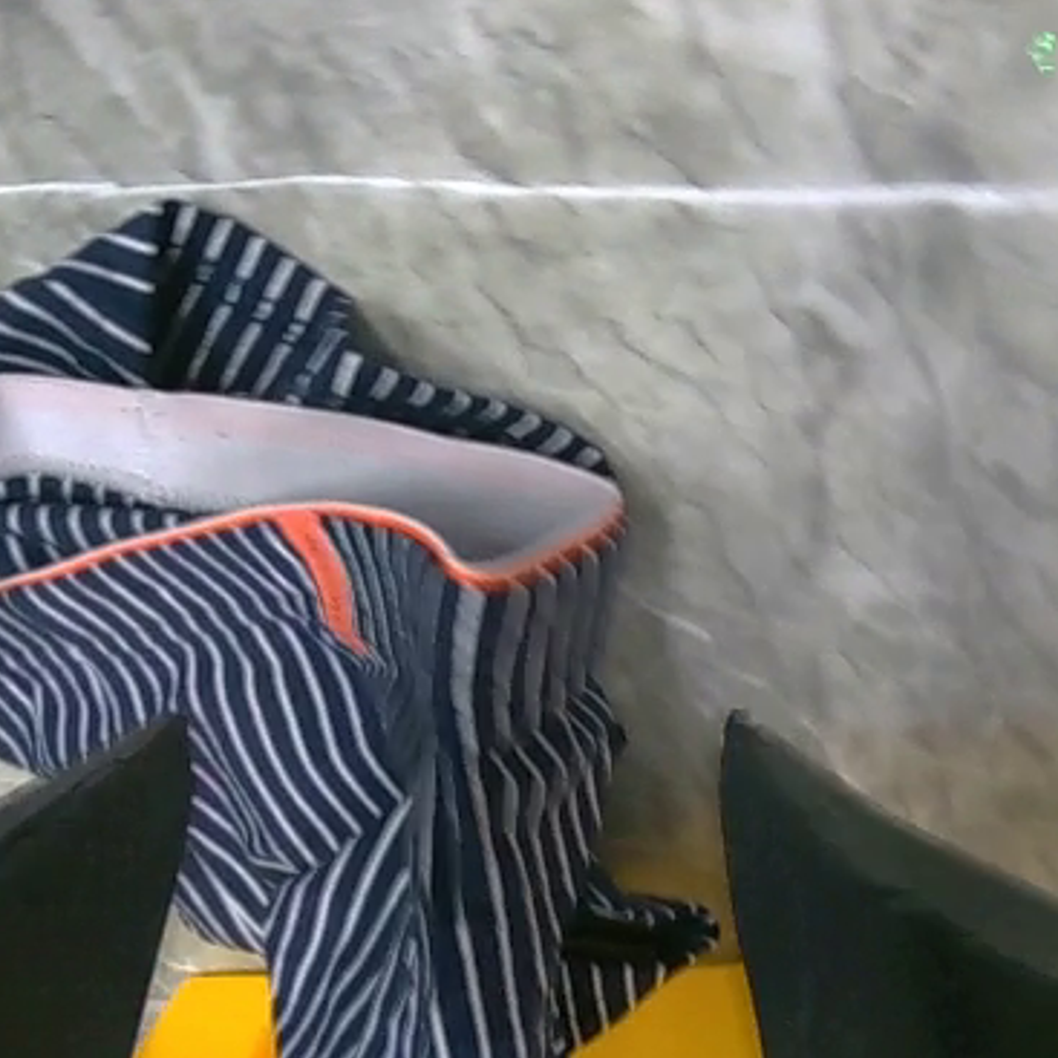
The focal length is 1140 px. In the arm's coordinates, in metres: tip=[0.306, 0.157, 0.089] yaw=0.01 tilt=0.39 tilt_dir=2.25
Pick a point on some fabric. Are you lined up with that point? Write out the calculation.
Fabric: pixel (226, 629)
Where the gripper would land: (474, 686)
Error right in the picture ≈ -0.061 m
Error up in the picture ≈ -0.027 m, ignoring height (the point only appears above the landing spot because of the viewpoint)
Picture right, in the arm's axes = (cos(yaw), sin(yaw)) = (cos(0.01), sin(0.01)) = (1.000, 0.010)
Picture up, in the arm's axes = (-sin(yaw), cos(yaw)) = (-0.010, 1.000)
Move = error right * picture right + error up * picture up = -0.061 * (1.000, 0.010) + (-0.027) * (-0.010, 1.000) = (-0.061, -0.028) m
Target = tip + move = (0.306, 0.157) + (-0.061, -0.028) = (0.245, 0.129) m
Length of the move = sqrt((-0.061)^2 + (-0.028)^2) = 0.067 m
Lined up (within 0.02 m)? 0.067 >= 0.02, so no
